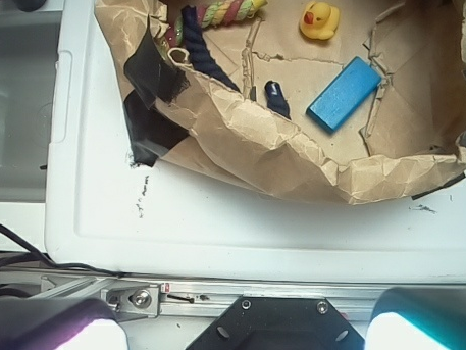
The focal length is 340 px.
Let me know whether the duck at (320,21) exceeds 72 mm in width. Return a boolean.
False
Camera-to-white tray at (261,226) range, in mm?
279 mm
